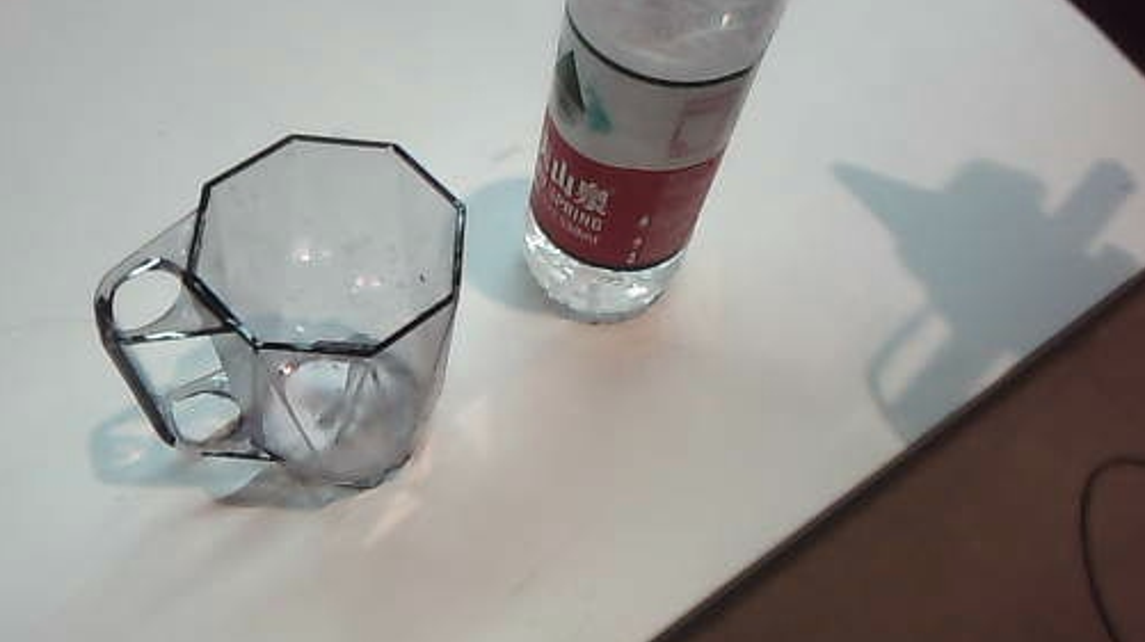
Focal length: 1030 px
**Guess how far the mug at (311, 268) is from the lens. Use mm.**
Looks like 352 mm.

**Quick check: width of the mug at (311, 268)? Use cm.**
10 cm or so.

